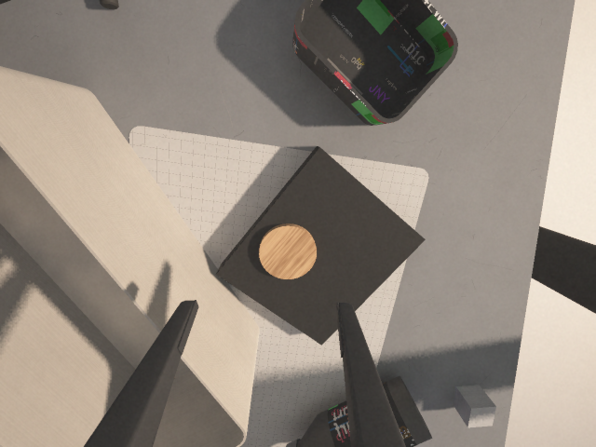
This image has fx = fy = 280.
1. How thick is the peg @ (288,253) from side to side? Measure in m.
0.046
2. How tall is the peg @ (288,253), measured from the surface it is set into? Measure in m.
0.006
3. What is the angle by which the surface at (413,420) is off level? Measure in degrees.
34
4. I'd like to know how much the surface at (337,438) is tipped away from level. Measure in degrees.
57
